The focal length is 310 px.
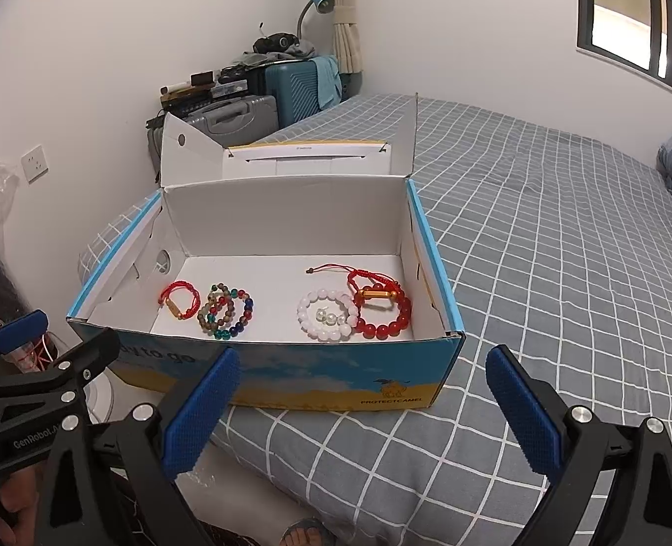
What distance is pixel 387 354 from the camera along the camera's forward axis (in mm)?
191

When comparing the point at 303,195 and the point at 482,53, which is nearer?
the point at 303,195

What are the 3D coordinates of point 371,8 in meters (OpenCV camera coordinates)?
(0.124, -1.202, 0.991)

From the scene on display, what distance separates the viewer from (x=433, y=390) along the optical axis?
23.1 centimetres

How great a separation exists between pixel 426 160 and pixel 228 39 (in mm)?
968

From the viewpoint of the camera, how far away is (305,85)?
3.446ft

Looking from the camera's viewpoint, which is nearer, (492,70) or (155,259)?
(155,259)

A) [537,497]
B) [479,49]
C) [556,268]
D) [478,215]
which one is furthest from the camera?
[479,49]

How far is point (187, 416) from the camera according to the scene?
0.231 ft

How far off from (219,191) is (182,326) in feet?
0.581

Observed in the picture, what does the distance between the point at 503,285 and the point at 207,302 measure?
387 mm

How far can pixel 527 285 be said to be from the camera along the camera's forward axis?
1.180ft

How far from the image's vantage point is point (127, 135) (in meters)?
0.794

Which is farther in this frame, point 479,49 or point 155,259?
point 479,49

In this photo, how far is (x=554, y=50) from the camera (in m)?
0.704

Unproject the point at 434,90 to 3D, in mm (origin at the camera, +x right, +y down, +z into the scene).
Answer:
(415, -805, 1114)

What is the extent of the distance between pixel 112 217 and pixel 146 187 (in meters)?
0.170

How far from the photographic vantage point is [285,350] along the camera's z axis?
19.0 cm

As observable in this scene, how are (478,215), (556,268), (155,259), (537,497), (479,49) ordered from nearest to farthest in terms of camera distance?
1. (537,497)
2. (155,259)
3. (556,268)
4. (478,215)
5. (479,49)

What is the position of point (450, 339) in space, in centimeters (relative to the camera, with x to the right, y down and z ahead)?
(7.3, 4.3, 18.2)

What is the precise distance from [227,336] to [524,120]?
50.58 inches

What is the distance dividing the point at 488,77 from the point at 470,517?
136.7 cm

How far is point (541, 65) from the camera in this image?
0.778 metres
